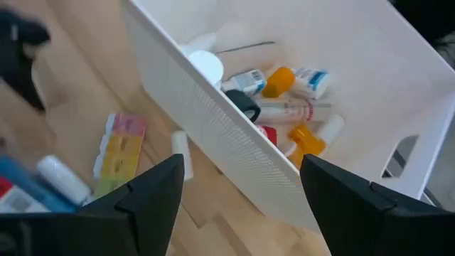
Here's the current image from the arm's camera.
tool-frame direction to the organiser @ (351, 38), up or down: up
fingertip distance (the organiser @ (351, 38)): 14.8 in
